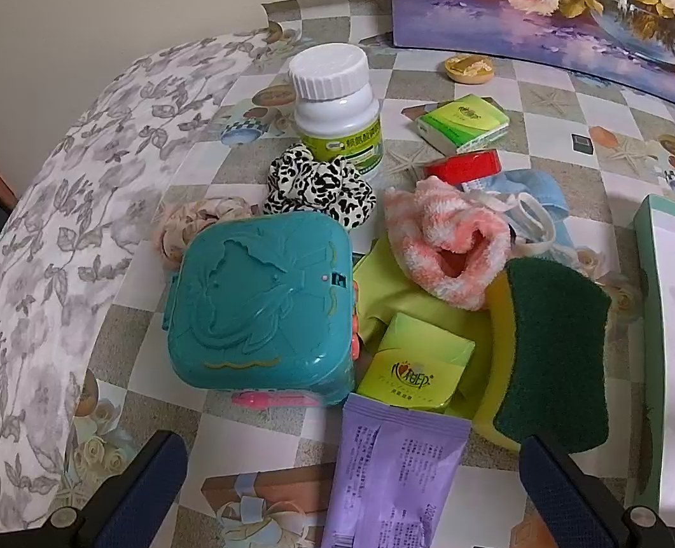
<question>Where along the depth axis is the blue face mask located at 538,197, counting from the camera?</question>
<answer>212 mm.</answer>
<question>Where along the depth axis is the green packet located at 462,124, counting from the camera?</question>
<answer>283 mm.</answer>
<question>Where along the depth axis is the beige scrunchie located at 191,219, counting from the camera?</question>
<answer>276 mm.</answer>
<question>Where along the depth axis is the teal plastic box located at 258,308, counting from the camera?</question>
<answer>152 mm.</answer>
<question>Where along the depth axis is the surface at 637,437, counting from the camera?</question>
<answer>167 mm.</answer>
